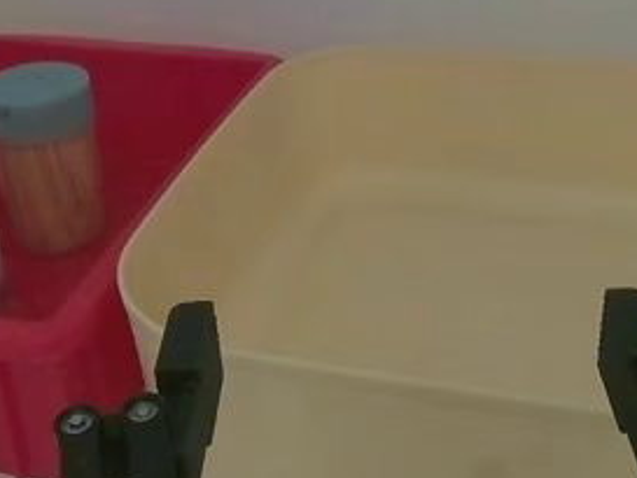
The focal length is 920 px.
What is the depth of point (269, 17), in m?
0.547
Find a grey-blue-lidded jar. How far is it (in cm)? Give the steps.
Pixel: (36, 103)
Endpoints: (31, 65), (58, 252)
Apparent size = sqrt((58 - 31)^2 + (252 - 65)^2) = 189 px
Actual size: about 8.9 cm
Depth = focal length * actual size / apparent size = 920 * 8.9 / 189 = 43.3 cm
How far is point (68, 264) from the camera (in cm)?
43.2
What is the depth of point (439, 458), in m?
0.244
